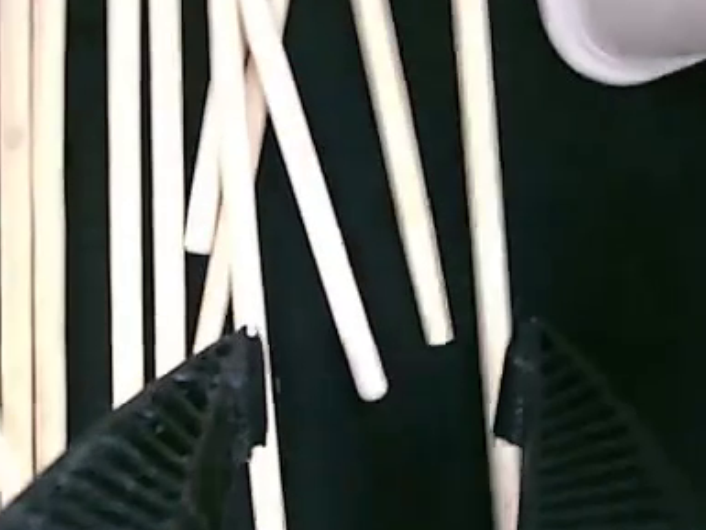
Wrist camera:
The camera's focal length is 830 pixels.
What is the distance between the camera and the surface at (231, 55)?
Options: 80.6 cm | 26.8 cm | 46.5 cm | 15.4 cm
15.4 cm
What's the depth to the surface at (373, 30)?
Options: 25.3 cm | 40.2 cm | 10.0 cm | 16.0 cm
16.0 cm
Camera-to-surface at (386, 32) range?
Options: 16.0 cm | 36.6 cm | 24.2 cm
16.0 cm
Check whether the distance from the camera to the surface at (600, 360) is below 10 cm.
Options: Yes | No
No
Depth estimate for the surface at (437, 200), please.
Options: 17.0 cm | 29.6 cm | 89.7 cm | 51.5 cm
17.0 cm
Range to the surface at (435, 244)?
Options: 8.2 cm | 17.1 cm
17.1 cm
